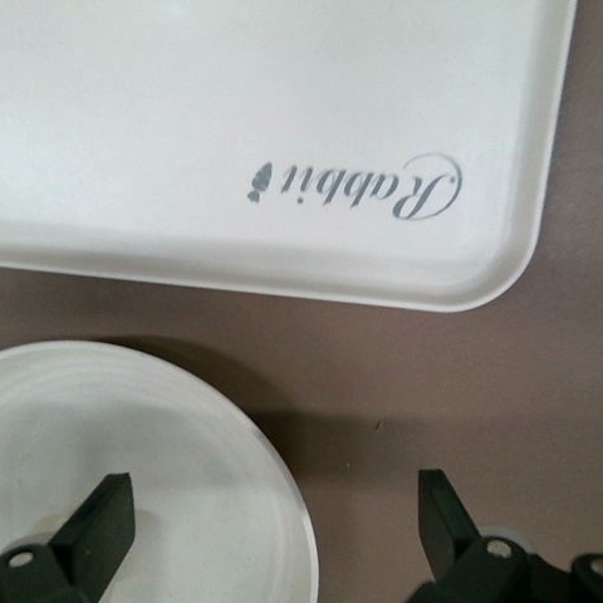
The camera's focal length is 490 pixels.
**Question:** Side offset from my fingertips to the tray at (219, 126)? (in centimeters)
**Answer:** Left by 2.6 cm.

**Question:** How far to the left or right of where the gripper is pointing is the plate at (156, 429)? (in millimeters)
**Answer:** Left by 57 mm.

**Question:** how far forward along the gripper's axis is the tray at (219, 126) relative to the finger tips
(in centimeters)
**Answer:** 5.4 cm.

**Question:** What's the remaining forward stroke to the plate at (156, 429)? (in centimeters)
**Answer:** 5.5 cm.

